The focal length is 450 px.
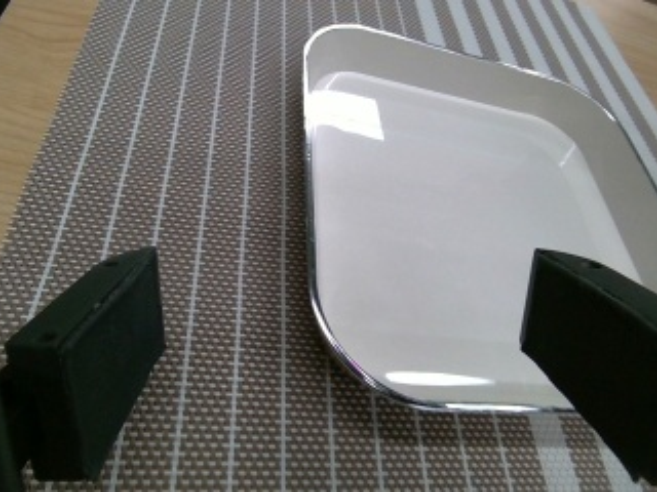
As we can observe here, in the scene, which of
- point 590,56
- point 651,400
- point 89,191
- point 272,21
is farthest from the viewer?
point 590,56

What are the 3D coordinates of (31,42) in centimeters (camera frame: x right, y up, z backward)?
(-10.4, 7.2, -15.0)

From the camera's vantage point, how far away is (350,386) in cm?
12.3

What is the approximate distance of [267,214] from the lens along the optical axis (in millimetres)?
143

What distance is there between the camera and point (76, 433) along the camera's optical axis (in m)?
0.060

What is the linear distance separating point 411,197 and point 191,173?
80 mm

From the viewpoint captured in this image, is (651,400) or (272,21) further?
(272,21)

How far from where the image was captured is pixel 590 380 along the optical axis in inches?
3.12

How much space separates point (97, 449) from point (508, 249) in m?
0.150

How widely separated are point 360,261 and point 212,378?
6.0 centimetres

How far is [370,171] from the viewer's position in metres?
0.169

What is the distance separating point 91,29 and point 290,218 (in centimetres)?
10.7

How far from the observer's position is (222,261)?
130 millimetres

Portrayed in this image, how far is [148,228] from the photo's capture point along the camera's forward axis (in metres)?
0.127

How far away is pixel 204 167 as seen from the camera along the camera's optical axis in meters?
0.145

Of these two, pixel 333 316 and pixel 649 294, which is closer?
pixel 649 294

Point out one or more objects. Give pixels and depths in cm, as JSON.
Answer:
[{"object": "white square plate", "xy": [452, 236], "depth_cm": 16.5}]

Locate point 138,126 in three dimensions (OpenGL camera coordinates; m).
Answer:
(-0.064, 0.040, -0.145)
